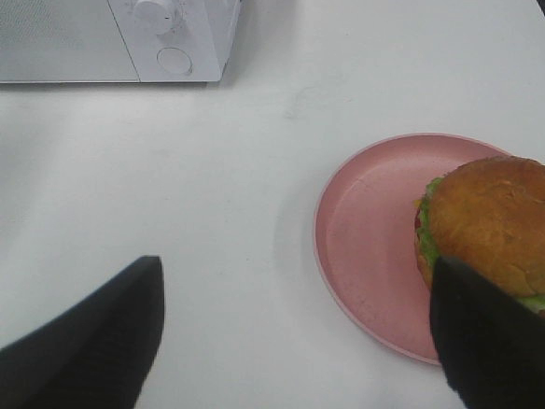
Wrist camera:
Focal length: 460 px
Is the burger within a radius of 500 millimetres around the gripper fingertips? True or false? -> true
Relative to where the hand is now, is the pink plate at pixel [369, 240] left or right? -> right
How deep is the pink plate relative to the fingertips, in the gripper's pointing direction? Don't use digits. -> two hundred forty-five millimetres
